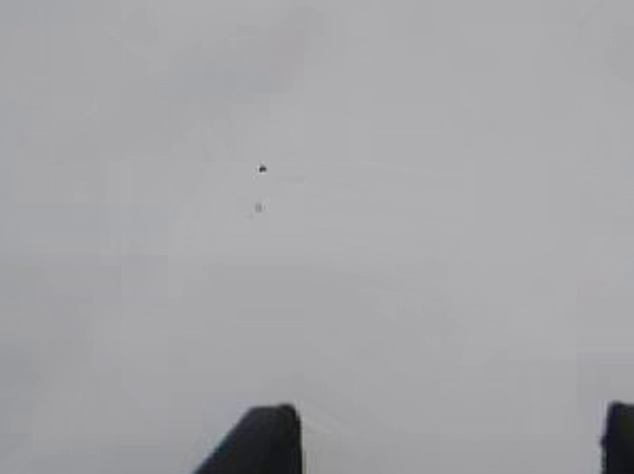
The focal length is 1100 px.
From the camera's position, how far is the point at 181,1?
19.93 inches

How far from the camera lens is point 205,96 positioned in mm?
471

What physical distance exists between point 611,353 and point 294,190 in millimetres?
140

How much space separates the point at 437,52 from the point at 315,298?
0.439ft

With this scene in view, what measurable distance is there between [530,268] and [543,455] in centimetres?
7.5

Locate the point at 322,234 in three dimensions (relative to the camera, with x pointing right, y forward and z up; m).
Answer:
(0.002, 0.424, 0.001)

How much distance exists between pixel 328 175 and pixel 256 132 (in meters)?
0.038

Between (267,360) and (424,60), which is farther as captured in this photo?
(424,60)

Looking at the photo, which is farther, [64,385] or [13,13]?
[13,13]

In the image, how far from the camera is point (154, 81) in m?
0.478

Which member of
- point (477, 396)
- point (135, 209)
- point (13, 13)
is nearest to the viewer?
point (477, 396)

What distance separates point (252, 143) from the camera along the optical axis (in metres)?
0.454

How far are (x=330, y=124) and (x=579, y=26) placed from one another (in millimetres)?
121

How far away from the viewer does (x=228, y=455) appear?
107 mm

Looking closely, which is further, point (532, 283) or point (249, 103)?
point (249, 103)

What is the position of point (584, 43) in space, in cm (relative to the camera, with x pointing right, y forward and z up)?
(11.6, 47.0, 8.5)

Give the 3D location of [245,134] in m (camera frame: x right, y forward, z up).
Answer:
(-0.029, 0.456, 0.042)

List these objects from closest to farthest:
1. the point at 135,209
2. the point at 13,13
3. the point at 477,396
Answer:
the point at 477,396 < the point at 135,209 < the point at 13,13

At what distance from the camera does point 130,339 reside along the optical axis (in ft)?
1.331

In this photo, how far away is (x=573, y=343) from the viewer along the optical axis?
1.264ft

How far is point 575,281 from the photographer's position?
0.400m

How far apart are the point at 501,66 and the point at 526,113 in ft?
0.093

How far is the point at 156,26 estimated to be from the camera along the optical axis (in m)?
0.497
